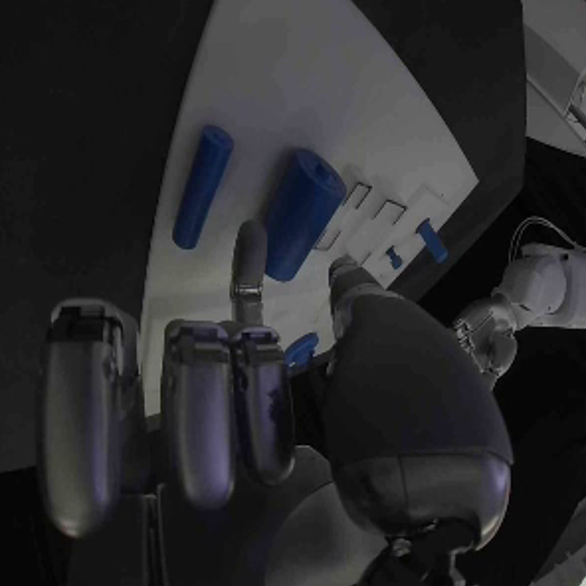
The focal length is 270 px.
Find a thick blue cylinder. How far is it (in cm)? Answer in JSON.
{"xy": [309, 191], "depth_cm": 13.0}
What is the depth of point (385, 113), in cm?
14.9
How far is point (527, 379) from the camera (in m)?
0.794
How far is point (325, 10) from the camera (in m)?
0.089
